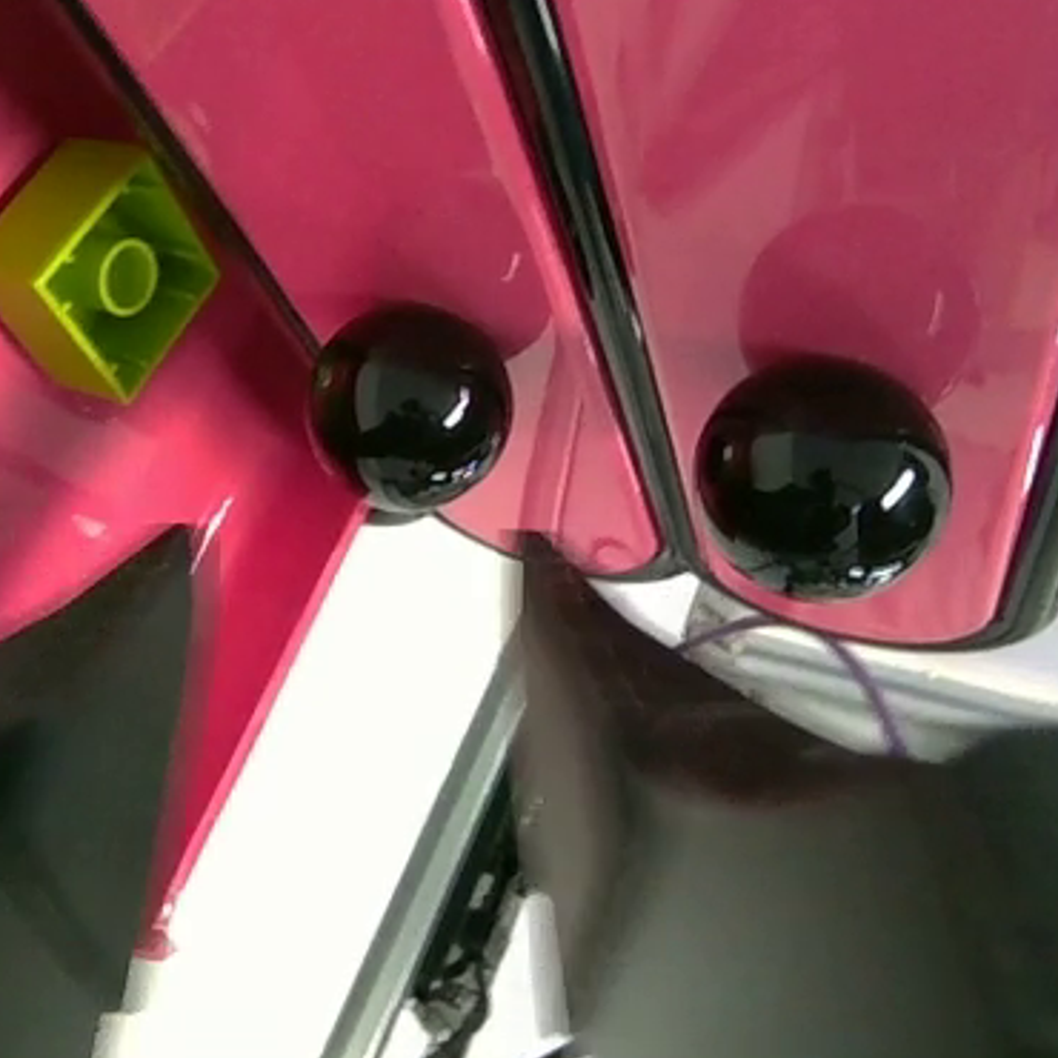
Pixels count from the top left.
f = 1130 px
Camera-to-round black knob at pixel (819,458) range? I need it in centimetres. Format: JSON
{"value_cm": 13.4}
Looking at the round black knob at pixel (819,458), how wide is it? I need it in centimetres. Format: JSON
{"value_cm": 2.9}
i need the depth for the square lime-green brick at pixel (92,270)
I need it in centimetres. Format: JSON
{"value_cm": 18.7}
